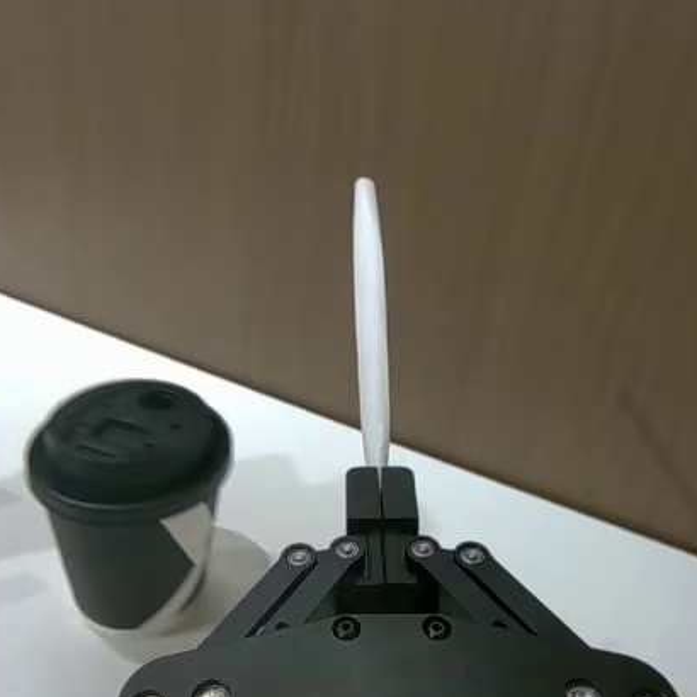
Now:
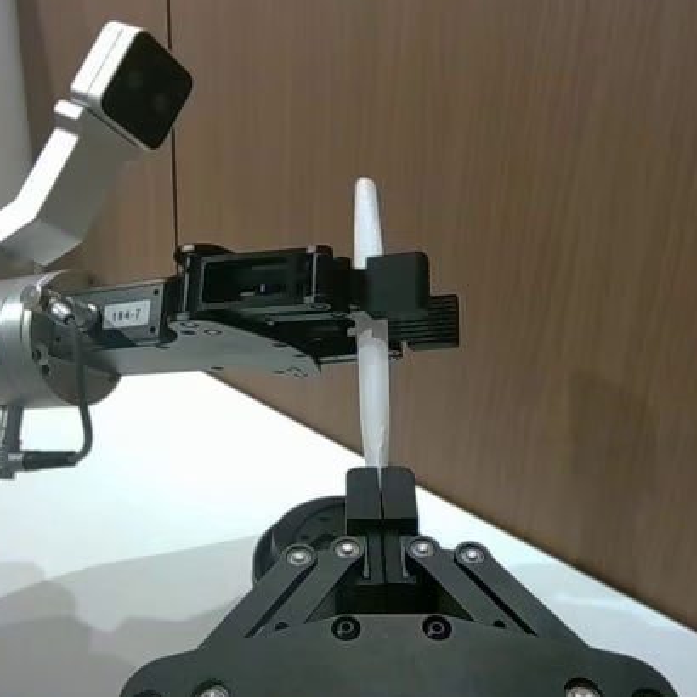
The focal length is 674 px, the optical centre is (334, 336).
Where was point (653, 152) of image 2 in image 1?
[426, 4]
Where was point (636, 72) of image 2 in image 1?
out of view
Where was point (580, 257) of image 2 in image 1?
[361, 120]
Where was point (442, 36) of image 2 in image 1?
out of view
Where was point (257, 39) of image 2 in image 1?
out of view
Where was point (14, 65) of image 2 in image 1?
out of view
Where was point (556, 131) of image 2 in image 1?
out of view
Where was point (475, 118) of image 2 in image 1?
out of view
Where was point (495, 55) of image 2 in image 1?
out of view
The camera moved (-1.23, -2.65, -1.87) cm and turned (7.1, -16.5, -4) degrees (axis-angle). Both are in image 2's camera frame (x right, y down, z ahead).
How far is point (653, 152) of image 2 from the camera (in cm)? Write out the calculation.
In image 1: (426, 4)
Lens distortion: small
Corrected for the turn = (426, 4) rotated by (-7.1, 16.5, 4) degrees = (649, 93)
Parallax in y = 93 - 152 = -59 px
Pixels from centre = 93 - 336 = -243 px
Depth = (focal length * move down - pixels from centre * move ahead) / parallax = (674 * (-2.65) - (-243) * (-1.87)) / (-59) = (-1786.1 - 454.41) / (-59) = -2240.51 / (-59) = 38.0 cm
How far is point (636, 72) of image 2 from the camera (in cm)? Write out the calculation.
In image 1: out of view, so can't triangulate
Depth by eye ~ 36.7 cm
